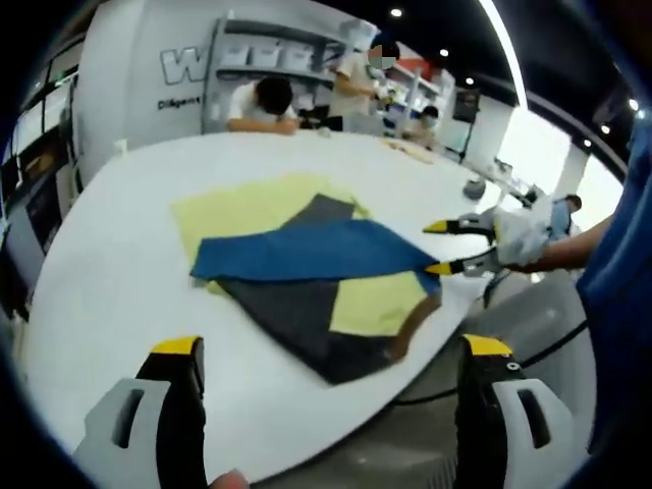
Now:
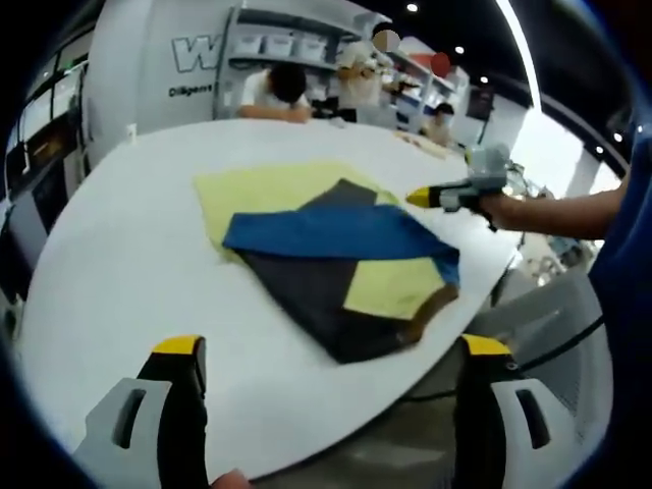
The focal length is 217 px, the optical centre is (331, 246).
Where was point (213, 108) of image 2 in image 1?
[201, 121]
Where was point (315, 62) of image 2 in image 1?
[302, 72]
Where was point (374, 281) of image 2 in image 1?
[357, 300]
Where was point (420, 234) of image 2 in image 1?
[399, 248]
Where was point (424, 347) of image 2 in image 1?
[410, 360]
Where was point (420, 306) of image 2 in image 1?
[404, 321]
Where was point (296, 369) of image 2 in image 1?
[284, 388]
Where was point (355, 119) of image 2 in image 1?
[341, 128]
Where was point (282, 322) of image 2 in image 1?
[269, 345]
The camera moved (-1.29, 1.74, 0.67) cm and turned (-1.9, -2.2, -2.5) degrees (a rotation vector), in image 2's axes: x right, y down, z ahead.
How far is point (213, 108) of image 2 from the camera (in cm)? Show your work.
In image 1: (201, 121)
Lens distortion: too large to triangulate
Depth ≈ 186.5 cm
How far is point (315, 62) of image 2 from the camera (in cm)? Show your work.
In image 1: (302, 72)
Lens distortion: too large to triangulate
Depth ≈ 160.9 cm
